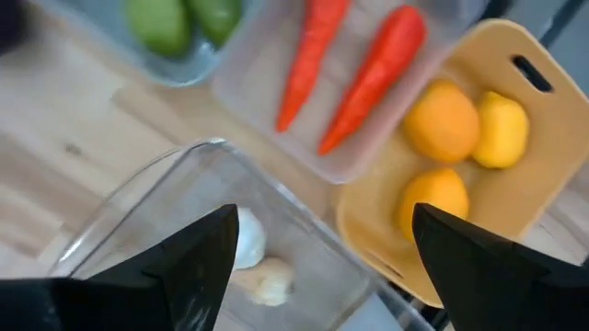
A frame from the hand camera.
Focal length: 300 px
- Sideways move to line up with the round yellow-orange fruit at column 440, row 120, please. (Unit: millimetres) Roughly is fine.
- Just about 105 millimeters to the right.
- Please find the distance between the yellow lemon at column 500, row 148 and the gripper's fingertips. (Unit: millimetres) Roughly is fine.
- It's 230 millimeters.
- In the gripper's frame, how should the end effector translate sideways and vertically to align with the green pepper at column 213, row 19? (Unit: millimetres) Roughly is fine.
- It's 72 millimeters to the left and 80 millimeters up.
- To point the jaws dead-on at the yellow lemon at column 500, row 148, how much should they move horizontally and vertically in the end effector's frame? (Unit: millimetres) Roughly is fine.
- The alignment correction needed for the yellow lemon at column 500, row 148 in gripper coordinates is 167 millimeters to the right and 21 millimeters down.
